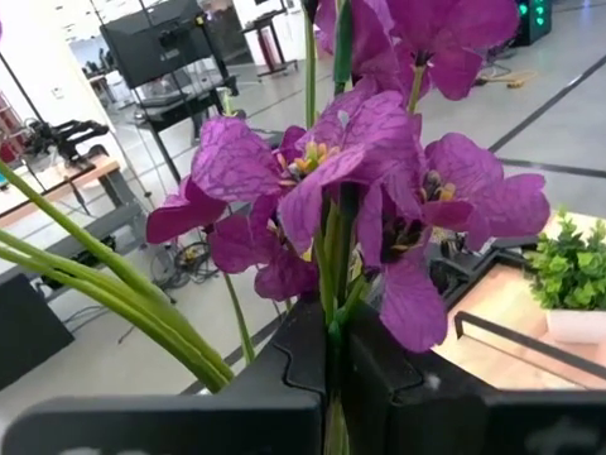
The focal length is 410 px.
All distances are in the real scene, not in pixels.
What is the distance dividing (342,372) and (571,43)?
4.878 metres

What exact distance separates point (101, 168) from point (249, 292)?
43.69 inches

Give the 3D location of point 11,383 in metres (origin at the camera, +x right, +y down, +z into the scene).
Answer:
(-1.626, 0.871, 2.178)

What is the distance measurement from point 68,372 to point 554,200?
2.743 m

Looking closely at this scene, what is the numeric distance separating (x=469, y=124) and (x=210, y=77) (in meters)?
1.971

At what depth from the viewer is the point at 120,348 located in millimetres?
2177

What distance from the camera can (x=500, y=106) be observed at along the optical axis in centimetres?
327.5

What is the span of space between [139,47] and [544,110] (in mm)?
2788

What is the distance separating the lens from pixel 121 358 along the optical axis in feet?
6.897

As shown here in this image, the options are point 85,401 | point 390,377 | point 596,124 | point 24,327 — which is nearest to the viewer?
point 85,401

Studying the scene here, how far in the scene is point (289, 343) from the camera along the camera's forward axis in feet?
0.243

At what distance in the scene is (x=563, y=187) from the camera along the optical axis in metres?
2.258

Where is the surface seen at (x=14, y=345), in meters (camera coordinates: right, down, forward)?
(-1.594, 0.652, 2.158)

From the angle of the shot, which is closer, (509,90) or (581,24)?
(509,90)

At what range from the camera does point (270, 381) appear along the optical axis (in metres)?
0.061

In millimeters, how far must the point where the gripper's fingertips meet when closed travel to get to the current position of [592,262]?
493

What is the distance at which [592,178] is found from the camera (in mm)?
2241

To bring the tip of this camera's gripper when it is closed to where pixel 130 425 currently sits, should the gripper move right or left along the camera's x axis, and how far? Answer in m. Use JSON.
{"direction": "left", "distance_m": 0.020}

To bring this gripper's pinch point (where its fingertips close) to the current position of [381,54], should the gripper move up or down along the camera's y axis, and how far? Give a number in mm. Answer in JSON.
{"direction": "up", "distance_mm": 62}

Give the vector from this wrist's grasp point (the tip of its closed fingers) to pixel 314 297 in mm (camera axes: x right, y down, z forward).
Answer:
(-2, -3, -9)

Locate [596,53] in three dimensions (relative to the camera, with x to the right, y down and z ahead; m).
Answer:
(2.463, -1.460, 3.531)

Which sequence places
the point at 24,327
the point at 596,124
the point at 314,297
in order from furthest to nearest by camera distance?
1. the point at 596,124
2. the point at 24,327
3. the point at 314,297

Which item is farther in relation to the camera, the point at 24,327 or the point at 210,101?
the point at 210,101

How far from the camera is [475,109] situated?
3.382 m

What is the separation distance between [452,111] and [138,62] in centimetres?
248.3

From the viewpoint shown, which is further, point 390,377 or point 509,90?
point 509,90

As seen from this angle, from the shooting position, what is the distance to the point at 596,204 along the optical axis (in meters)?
2.073
